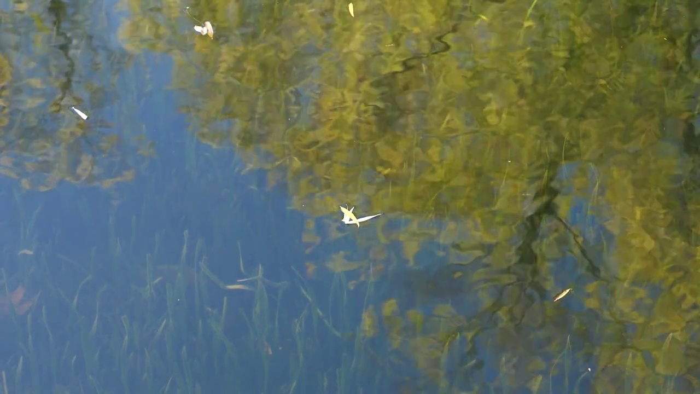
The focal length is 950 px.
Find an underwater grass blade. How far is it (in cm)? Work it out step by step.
Location: (315, 305)
Endpoints: (292, 267), (339, 337)
Apparent size = √((339 - 292)² + (337 - 267)²) = 84 px
True size ≈ 18.2 cm
Depth = focal length × true size / apparent size = 950 × 18.2 / 84 = 205.8 cm
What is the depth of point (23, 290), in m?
2.05
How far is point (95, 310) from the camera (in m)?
2.04
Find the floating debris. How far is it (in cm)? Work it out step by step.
Location: (353, 218)
Endpoints: (343, 216), (380, 214)
Apparent size = √((380 - 343)² + (216 - 214)²) = 37 px
True size ≈ 8.4 cm
Depth = focal length × true size / apparent size = 950 × 8.4 / 37 = 215.7 cm
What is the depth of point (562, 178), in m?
2.14
